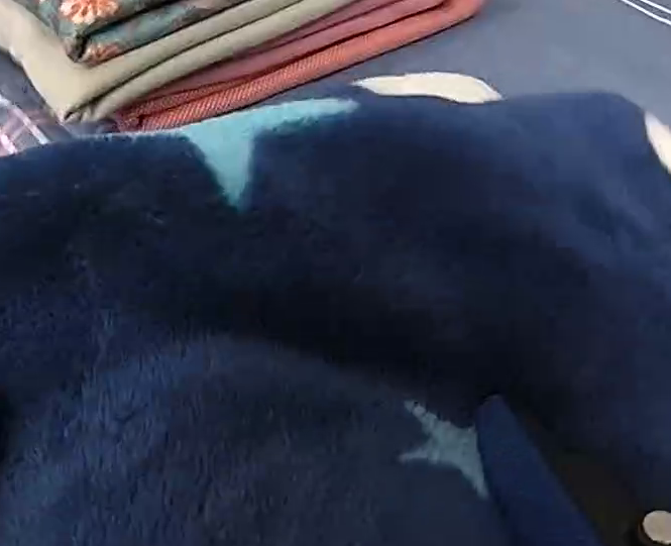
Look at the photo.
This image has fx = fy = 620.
Q: Give the depth of the point at <64, 255> relative to the camera.
A: It's about 4.3in away.
Q: In three-dimensional space, how far apart are the point at <586, 51> and the point at <348, 483>?
A: Estimated: 10.6in.
Q: Depth reading at the point at <345, 522>?
A: Roughly 3.6in.
Q: For the log: distance between the point at <352, 431> and the point at <206, 258>?
A: Looks like 1.6in.
Q: If I'm looking through this camera, how far away is the point at <352, 431>?
A: Its depth is about 4.1in.
Q: How far does the camera sit from the point at <586, 51>?
A: Roughly 11.2in from the viewpoint.
